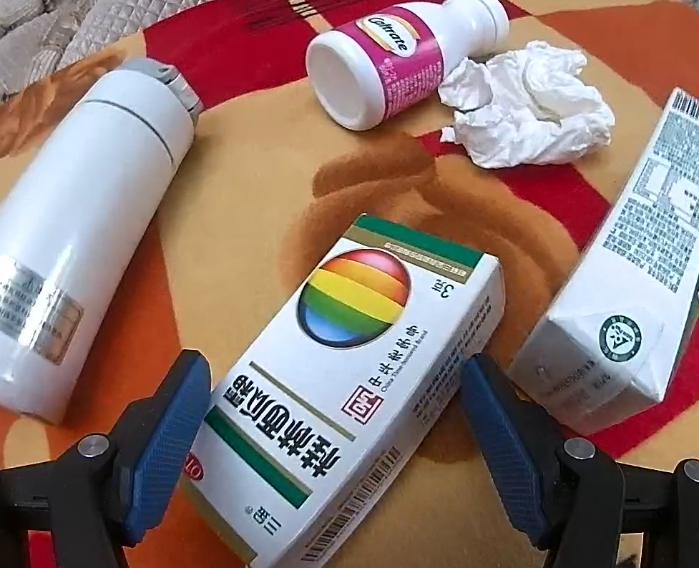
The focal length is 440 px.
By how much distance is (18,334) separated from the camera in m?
0.116

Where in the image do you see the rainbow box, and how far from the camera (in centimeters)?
(353, 394), 10.7 centimeters

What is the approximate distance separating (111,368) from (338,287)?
0.338 ft

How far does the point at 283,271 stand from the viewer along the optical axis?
0.168 metres

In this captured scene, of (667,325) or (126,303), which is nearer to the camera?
(667,325)

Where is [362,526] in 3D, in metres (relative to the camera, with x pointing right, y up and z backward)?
(0.004, -0.073, -0.118)

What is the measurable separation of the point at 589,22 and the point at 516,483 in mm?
293

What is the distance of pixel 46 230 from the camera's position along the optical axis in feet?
0.428

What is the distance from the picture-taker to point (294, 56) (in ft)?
0.811

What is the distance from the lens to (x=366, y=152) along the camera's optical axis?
19.3 cm

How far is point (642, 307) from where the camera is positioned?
0.279ft

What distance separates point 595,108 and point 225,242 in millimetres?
166

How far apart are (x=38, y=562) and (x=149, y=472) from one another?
121 mm

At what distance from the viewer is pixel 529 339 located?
4.05 inches

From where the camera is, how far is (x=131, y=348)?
16.1 centimetres

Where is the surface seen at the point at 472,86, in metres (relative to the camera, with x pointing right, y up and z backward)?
(0.056, 0.088, -0.179)

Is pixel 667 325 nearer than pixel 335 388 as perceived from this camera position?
Yes

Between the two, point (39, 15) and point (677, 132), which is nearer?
point (677, 132)
